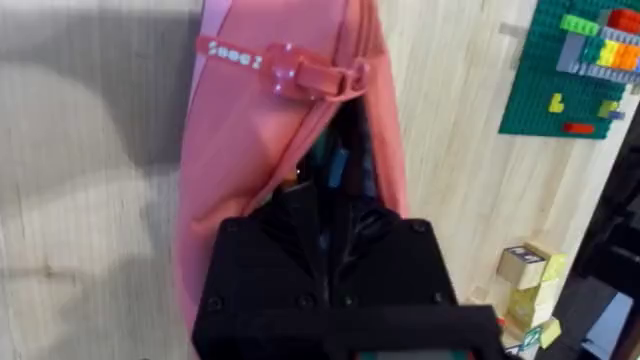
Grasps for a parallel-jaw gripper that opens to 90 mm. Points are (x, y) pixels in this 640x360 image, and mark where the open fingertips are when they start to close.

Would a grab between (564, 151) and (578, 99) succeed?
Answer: Yes

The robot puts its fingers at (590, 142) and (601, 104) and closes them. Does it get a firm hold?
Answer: No

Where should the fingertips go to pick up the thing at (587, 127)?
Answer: [[569, 141], [578, 109]]

